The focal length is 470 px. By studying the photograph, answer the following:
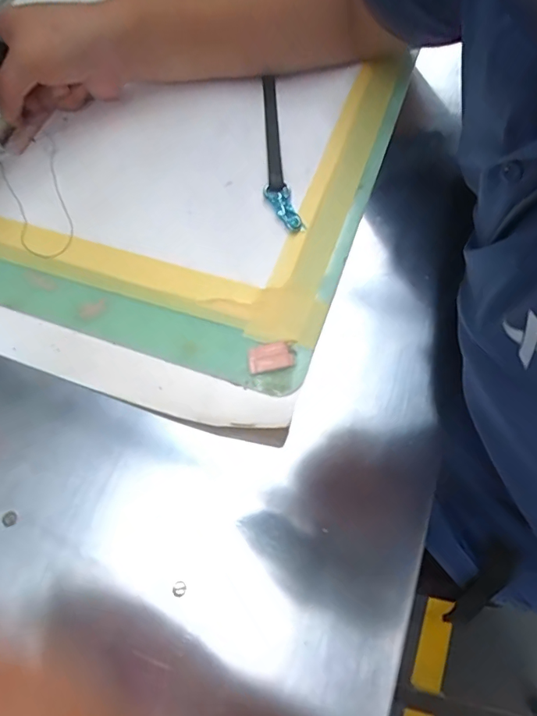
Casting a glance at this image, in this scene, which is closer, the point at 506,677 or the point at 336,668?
the point at 336,668

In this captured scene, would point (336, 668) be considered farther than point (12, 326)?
No

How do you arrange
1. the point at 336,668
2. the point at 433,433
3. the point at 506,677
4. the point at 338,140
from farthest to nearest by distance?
the point at 506,677
the point at 338,140
the point at 433,433
the point at 336,668

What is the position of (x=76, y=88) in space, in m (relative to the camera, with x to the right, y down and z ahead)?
(-0.172, -0.241, 0.420)

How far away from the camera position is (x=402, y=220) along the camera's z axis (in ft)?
1.30

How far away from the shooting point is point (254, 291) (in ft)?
1.21

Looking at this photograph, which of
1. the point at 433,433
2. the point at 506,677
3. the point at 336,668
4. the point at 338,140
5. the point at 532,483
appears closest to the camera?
the point at 532,483

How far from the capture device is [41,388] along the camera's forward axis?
338 millimetres

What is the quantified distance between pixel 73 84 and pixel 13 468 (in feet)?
1.08

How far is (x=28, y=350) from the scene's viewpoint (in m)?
0.35

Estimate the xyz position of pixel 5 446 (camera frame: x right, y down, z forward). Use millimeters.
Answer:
(-180, 61, 321)

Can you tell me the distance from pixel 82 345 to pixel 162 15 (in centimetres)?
26.7

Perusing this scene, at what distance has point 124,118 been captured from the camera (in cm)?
44.8

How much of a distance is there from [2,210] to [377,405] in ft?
1.31

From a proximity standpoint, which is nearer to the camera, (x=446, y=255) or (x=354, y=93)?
(x=446, y=255)

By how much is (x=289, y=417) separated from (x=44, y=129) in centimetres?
35.6

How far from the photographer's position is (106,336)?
356 millimetres

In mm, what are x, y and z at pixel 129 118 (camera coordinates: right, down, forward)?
(-132, -229, 449)

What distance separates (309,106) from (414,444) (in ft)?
1.06

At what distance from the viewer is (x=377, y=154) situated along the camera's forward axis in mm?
423

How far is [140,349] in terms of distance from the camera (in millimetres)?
352

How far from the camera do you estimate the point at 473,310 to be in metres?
0.28

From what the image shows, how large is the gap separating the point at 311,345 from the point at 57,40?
1.041 feet
